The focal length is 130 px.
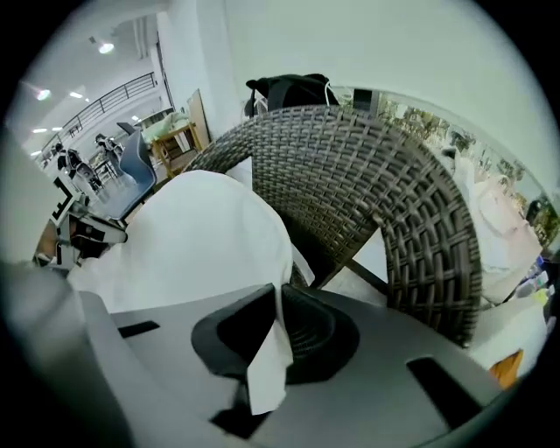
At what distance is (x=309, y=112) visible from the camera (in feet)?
0.516

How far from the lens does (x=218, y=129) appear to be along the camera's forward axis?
2.864 ft

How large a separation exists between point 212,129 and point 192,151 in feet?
0.931

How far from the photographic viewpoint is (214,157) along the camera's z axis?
0.281 meters

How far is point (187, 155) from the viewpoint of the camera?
3.211 ft

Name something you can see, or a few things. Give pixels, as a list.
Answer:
- cushion (202, 235)

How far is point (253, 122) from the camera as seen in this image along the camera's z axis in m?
0.223

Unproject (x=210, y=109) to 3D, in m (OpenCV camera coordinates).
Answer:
(-0.541, -0.873, 0.776)

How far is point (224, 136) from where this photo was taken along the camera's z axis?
0.842ft

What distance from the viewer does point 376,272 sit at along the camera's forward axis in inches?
20.44

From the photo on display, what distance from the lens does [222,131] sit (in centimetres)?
85.8

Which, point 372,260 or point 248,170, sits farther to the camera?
point 248,170

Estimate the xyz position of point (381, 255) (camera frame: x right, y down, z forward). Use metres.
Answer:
(0.507, 0.171, 0.549)

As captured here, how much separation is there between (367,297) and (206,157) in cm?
86.7

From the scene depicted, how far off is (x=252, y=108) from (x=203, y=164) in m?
0.914

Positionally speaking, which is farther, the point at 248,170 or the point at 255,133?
the point at 248,170

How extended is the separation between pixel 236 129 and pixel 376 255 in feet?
2.450
